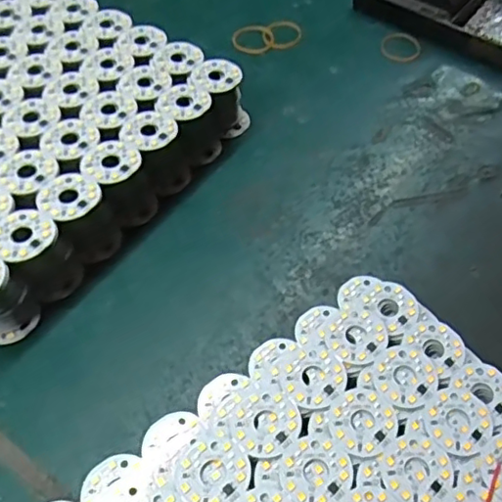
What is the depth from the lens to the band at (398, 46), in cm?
44.7
